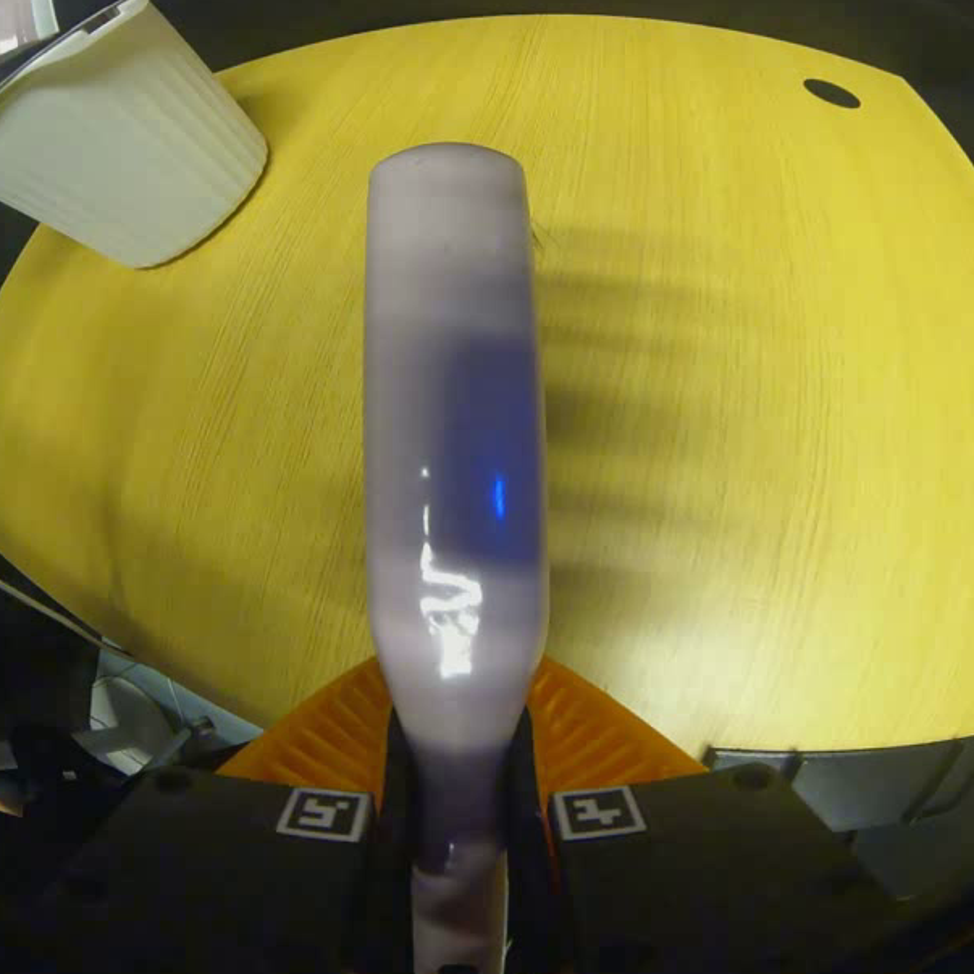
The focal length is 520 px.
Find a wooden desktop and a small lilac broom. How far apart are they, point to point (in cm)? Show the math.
Wooden desktop: at (784, 507), depth ~ 18.5 cm
Small lilac broom: at (453, 427), depth ~ 9.1 cm
Gap in the image plane ~ 14.6 cm
Depth gap = 18.5 - 9.1 = 9.4 cm
Distance = sqrt(gap in the image plane**2 + depth gap**2) = sqrt(14.6**2 + 9.4**2) = 17.4 cm
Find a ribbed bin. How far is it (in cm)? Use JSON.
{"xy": [121, 136], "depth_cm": 18.1}
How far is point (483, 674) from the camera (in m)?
0.089
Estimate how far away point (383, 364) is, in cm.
9.6
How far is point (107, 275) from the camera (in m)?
0.319
